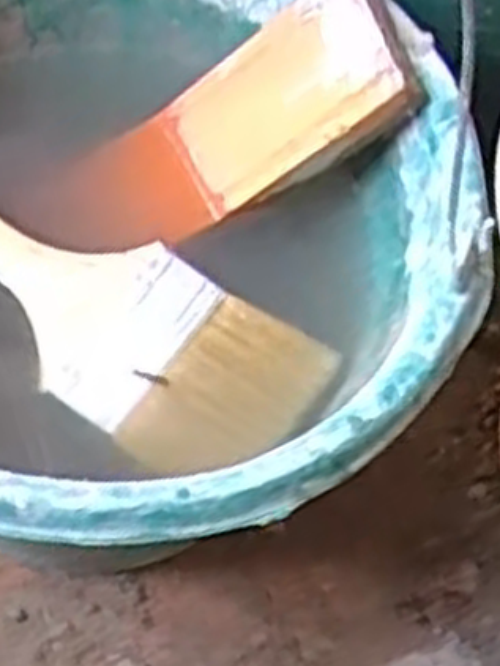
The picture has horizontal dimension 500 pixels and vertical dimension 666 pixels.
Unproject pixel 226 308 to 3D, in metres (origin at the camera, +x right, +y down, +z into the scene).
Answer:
(-0.009, -0.009, 0.467)

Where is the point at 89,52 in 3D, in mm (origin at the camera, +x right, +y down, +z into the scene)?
(-68, -118, 537)

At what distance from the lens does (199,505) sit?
361 millimetres

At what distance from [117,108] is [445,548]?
240mm

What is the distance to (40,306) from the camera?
1.509ft

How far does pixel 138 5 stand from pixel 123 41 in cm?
1.9

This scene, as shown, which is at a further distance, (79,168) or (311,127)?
(79,168)

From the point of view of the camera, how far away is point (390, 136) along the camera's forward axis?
0.484 metres

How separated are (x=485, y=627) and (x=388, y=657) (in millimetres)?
42

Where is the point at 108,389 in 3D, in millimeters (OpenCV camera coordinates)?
(-52, 20, 451)

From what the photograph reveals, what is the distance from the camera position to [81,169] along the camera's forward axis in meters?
0.534

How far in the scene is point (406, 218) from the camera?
1.542ft

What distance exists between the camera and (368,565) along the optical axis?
1.782ft

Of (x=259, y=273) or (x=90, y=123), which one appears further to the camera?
(x=90, y=123)

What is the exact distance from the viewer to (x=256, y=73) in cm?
49.0

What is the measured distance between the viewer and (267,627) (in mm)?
527

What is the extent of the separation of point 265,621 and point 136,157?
0.204m

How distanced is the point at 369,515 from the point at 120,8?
0.241 m

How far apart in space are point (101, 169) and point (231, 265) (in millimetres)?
78

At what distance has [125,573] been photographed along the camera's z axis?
53.1cm
